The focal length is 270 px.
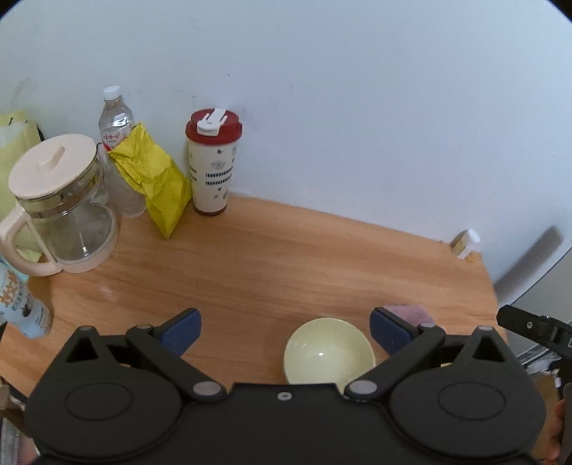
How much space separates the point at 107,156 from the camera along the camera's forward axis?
1.056 feet

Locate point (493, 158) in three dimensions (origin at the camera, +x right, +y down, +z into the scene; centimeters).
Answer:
(39.3, -16.5, 38.3)

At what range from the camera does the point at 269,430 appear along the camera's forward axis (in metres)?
0.046

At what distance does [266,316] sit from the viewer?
1.251 ft

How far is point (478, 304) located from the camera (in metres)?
0.475

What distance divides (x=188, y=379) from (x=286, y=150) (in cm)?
43.1

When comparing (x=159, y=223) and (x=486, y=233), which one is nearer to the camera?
(x=159, y=223)

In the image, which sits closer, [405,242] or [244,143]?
[244,143]

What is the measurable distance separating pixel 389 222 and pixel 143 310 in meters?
0.496

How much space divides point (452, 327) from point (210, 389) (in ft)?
1.677

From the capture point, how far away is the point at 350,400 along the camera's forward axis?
0.055 metres

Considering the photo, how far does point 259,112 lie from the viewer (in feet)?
1.279

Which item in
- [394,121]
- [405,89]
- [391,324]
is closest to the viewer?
[391,324]

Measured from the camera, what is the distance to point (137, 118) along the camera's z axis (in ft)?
1.304

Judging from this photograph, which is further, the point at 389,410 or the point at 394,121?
the point at 394,121

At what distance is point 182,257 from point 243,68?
0.313 m

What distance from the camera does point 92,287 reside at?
338mm

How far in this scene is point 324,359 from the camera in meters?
0.325

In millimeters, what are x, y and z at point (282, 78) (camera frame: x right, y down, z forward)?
(-9, -246, 344)

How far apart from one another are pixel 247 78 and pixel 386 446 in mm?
431

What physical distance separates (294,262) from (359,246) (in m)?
0.141

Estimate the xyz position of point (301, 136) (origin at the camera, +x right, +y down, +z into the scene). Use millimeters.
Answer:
(22, -179, 419)

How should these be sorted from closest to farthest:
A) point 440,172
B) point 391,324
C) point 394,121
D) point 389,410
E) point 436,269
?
point 389,410 < point 391,324 < point 394,121 < point 440,172 < point 436,269
